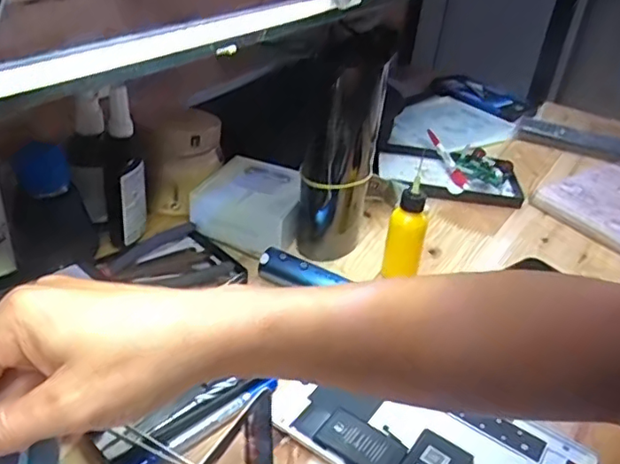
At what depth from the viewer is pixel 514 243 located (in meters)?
0.613

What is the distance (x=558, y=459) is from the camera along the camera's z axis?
40.3 centimetres

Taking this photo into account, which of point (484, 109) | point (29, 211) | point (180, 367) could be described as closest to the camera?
point (180, 367)

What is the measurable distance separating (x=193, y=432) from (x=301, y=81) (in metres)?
0.295

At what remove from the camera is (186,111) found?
2.070 feet

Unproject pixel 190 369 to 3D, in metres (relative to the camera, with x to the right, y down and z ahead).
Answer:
(-0.054, 0.062, 0.265)

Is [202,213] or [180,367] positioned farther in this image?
[202,213]

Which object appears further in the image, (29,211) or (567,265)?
(567,265)

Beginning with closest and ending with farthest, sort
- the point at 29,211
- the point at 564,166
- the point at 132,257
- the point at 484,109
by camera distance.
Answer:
the point at 29,211, the point at 132,257, the point at 564,166, the point at 484,109

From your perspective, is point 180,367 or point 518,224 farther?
point 518,224

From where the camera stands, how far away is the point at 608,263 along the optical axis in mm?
600

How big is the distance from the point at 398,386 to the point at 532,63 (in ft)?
2.696

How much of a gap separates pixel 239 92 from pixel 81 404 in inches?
15.13

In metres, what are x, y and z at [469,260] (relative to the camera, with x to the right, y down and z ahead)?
(0.161, 0.029, 0.590)

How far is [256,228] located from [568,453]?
1.041ft

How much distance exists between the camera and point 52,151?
48.5 cm

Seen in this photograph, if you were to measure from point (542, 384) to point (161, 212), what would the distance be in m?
0.427

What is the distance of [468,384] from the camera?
0.976ft

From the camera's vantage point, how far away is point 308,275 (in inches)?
20.15

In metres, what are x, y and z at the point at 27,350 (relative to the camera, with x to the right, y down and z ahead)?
(-0.121, 0.050, 0.250)

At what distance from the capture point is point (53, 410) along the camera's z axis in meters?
0.244

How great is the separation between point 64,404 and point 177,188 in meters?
0.371

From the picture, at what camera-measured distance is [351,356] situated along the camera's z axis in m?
0.285
